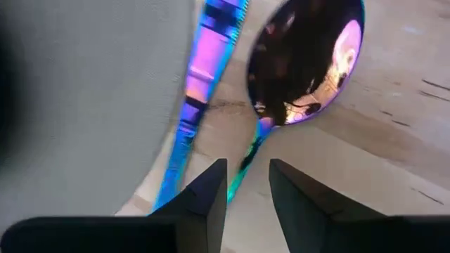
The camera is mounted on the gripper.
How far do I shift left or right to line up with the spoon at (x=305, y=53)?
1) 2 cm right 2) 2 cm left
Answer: 1
